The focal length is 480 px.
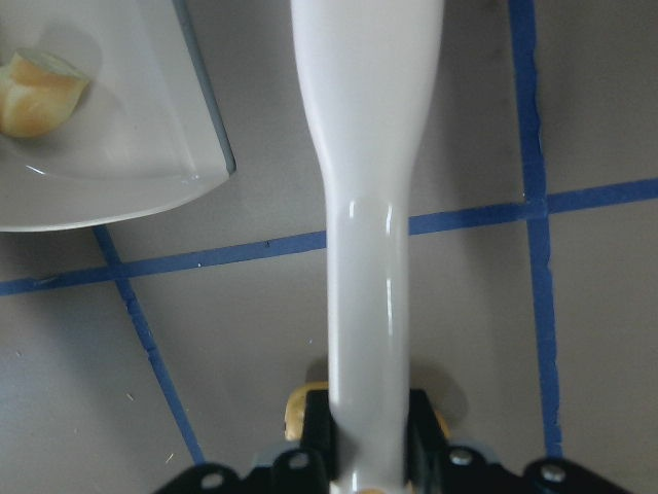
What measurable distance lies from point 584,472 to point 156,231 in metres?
0.238

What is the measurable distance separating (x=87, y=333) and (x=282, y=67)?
0.219 m

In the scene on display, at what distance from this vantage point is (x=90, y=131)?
0.823ft

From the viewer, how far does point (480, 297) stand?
252mm

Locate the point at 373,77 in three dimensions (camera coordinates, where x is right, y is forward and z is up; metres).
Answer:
(0.011, 0.121, 0.043)

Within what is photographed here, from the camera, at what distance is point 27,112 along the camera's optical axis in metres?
0.239

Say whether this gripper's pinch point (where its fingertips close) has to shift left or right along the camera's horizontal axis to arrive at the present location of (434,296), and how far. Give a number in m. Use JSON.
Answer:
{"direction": "right", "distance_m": 0.044}

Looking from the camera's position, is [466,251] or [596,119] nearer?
[596,119]

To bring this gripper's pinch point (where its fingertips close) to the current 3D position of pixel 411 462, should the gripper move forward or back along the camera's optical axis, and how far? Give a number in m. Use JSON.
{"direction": "back", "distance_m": 0.024}

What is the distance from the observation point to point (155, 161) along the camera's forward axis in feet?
0.822

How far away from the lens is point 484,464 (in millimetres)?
111

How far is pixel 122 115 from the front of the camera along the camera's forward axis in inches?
9.60

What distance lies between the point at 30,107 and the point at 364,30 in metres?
0.199

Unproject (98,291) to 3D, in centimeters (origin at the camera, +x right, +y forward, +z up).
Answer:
(-14.7, 30.1, -2.7)

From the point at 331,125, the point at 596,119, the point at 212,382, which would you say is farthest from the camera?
the point at 212,382

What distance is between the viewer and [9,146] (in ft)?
0.859

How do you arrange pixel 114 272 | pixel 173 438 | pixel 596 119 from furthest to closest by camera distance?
pixel 173 438
pixel 114 272
pixel 596 119

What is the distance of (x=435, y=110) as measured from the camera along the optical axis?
21.9 centimetres

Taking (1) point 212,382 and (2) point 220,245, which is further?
(1) point 212,382

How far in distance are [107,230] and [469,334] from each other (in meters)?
0.216

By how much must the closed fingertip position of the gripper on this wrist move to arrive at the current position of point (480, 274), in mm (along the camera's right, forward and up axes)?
(65, 87, 45)

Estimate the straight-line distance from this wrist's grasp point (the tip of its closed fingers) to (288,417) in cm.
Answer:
11.7

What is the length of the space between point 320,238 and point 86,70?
144 mm

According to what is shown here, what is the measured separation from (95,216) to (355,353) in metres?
0.195

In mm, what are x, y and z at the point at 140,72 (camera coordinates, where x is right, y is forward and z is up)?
(-93, 233, 86)

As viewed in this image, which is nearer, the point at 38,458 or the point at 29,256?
the point at 29,256

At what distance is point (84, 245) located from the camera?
0.288 metres
